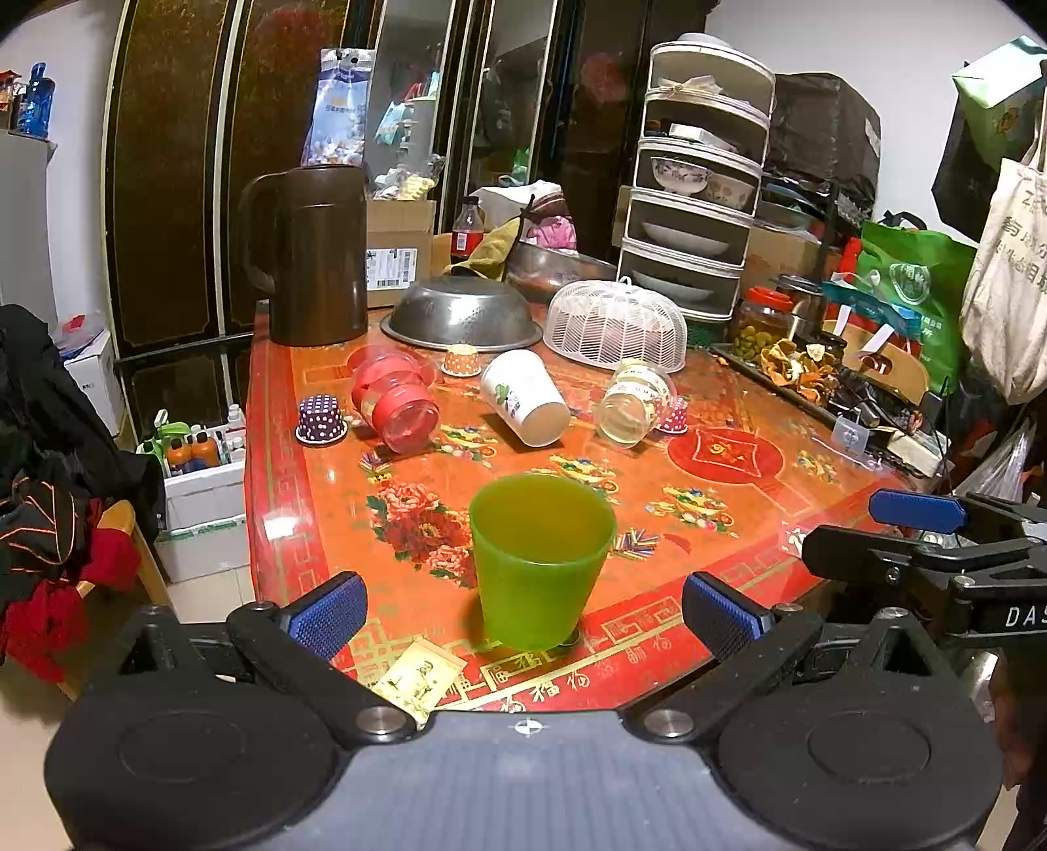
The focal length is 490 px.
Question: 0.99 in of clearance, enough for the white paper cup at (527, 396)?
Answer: No.

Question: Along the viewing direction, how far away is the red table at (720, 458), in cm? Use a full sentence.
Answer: From the lens, the red table at (720, 458) is about 48.5 cm away.

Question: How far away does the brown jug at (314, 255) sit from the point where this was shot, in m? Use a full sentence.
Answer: Relative to the camera, the brown jug at (314, 255) sits at a depth of 0.566 m.

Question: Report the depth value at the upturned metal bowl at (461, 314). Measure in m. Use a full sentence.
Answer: The estimated depth of the upturned metal bowl at (461, 314) from the camera is 0.653 m.

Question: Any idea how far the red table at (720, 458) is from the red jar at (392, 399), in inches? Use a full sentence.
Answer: Measured in 3D, the distance from the red table at (720, 458) to the red jar at (392, 399) is 13.0 in.

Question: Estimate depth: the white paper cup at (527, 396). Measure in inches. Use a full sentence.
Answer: The distance from the camera to the white paper cup at (527, 396) is 16.8 in.

